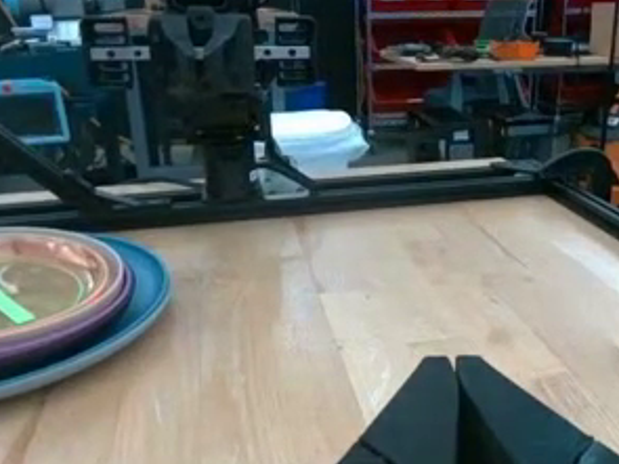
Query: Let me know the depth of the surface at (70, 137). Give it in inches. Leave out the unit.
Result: 102.5
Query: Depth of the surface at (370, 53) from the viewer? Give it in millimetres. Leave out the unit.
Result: 3791
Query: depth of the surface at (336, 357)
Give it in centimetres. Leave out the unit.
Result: 45.6
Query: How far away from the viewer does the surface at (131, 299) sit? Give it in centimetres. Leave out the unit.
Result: 49.4
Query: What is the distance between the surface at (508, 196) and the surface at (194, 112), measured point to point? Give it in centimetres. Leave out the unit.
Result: 36.2
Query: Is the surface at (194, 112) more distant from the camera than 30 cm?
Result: yes
